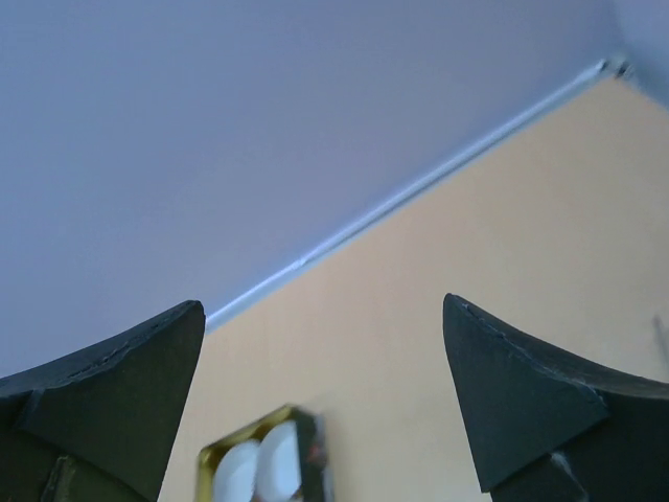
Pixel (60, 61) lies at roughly four hundred thirty-five millimetres from the camera.
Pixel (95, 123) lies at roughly four hundred ninety millimetres from the camera.
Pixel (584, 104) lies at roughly five hundred ten millimetres from the camera.
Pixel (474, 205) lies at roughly five hundred twenty-nine millimetres from the camera.
